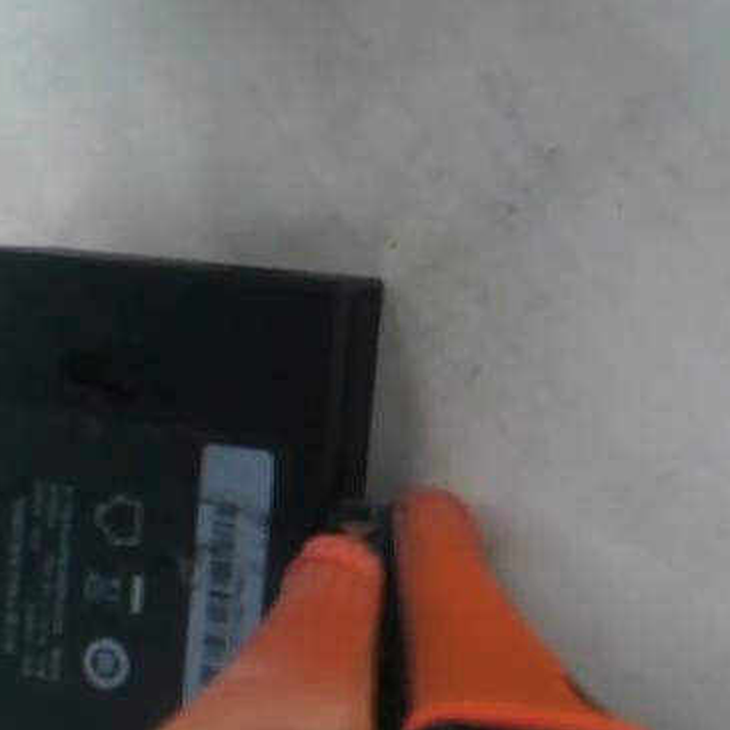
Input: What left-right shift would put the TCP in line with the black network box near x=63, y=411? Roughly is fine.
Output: Left by 4 centimetres
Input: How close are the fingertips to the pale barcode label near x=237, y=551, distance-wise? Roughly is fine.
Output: 2 centimetres
